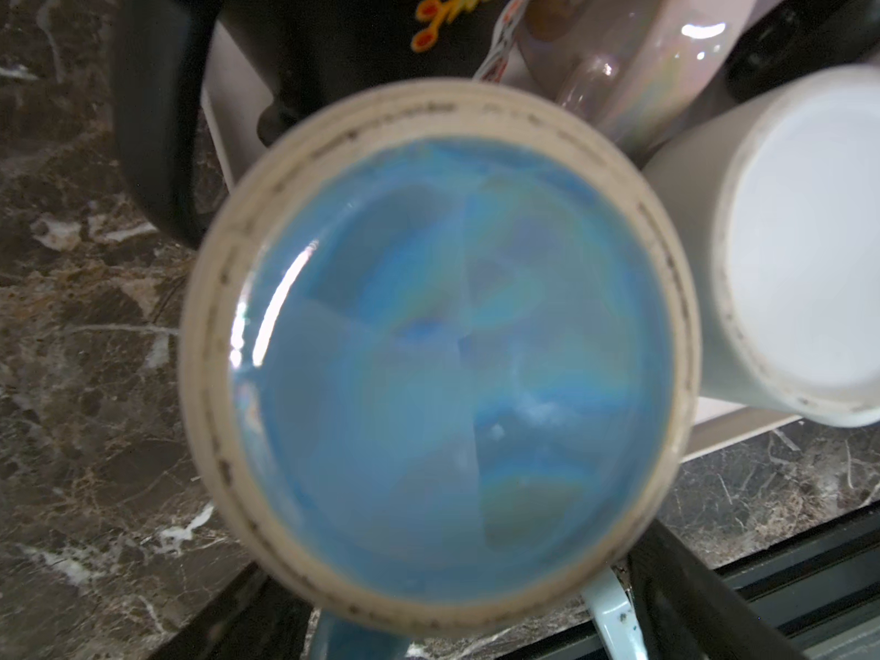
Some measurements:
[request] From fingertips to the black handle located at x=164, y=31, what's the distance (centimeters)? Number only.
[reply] 12.1
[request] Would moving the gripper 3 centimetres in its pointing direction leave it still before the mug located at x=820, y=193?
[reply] No
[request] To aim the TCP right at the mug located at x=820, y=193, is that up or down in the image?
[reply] up
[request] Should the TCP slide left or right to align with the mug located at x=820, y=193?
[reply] right
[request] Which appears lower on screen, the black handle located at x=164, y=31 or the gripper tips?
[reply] The gripper tips
